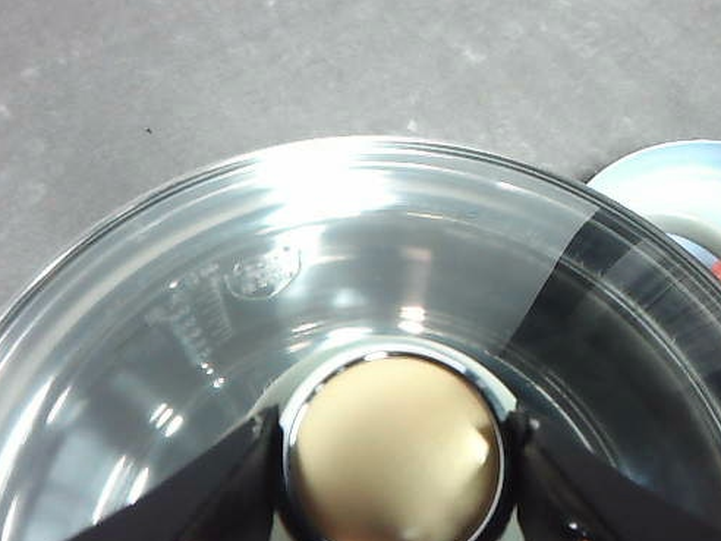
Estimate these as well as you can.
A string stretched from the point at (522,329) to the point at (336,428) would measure 13cm.
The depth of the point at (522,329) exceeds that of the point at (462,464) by 12cm.
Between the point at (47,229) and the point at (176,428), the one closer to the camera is the point at (176,428).
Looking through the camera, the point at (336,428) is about 12cm away.
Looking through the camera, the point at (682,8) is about 46cm away.
